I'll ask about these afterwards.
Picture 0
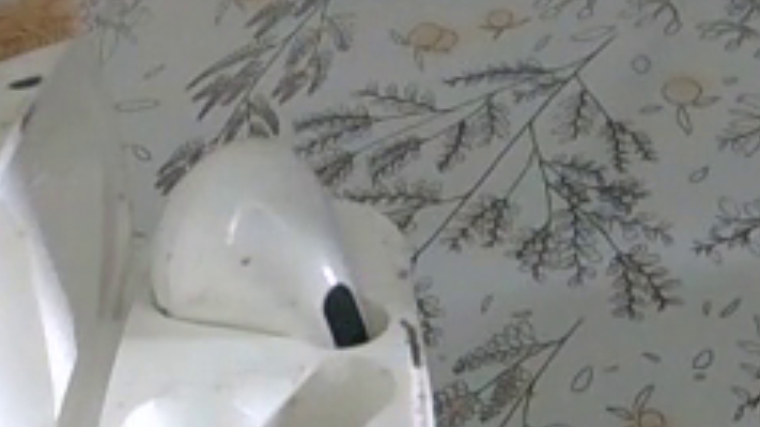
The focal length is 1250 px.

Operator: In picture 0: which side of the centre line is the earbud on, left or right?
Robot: Left.
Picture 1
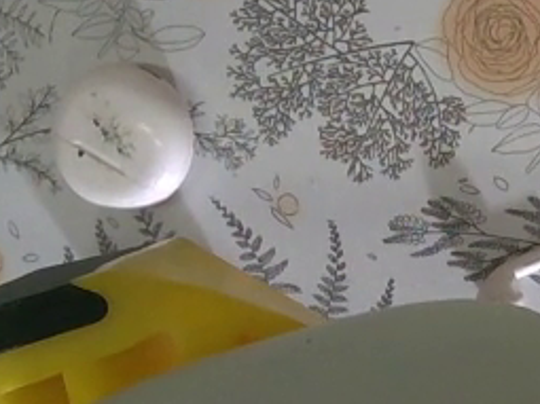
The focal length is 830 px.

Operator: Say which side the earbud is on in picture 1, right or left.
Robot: Right.
